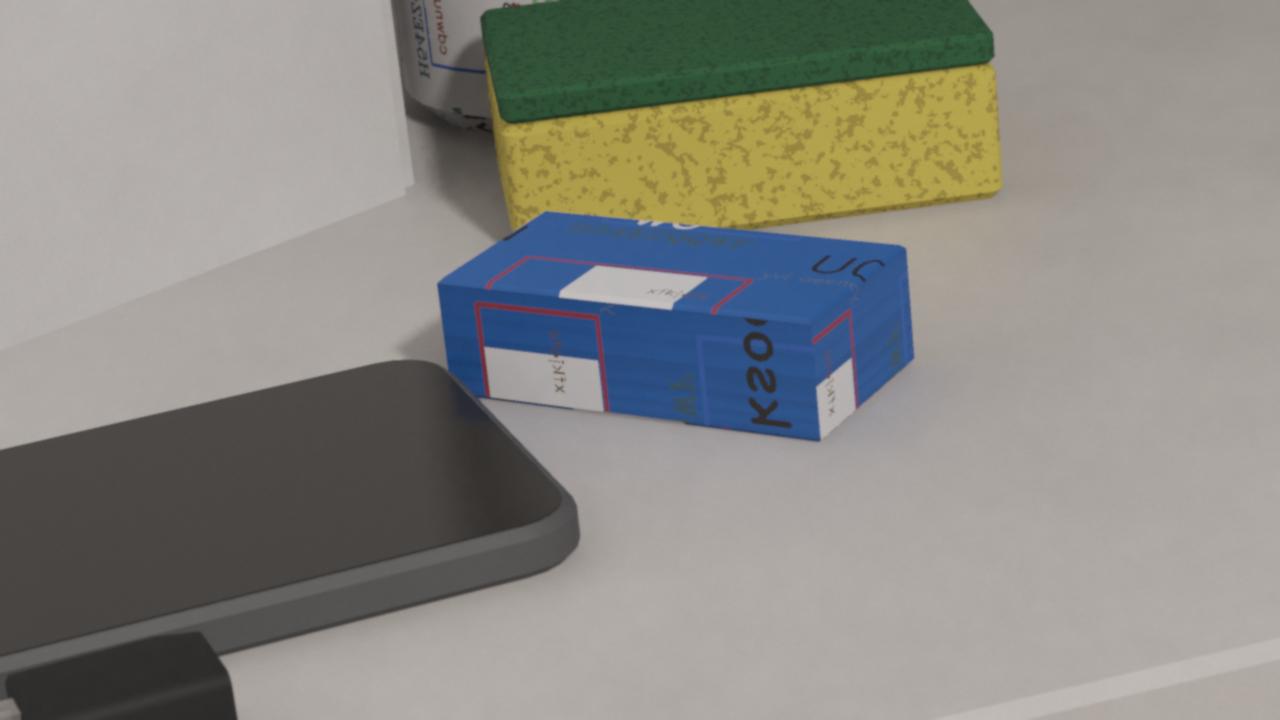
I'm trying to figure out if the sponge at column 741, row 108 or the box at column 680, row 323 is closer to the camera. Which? box
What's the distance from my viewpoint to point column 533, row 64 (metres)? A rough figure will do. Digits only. 0.60
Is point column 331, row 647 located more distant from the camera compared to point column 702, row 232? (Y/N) N.
